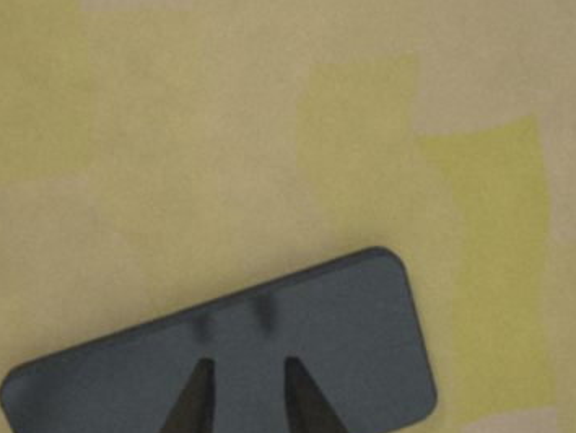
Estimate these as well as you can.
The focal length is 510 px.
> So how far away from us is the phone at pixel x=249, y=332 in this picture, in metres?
Around 0.187m.
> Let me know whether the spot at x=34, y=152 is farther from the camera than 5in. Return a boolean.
true
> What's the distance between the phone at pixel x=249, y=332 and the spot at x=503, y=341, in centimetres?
Straight line: 10.7cm.
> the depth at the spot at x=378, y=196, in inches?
It's about 7.6in away.
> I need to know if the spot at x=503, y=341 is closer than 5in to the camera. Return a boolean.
false
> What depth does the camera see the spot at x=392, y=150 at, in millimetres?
Its depth is about 190mm.
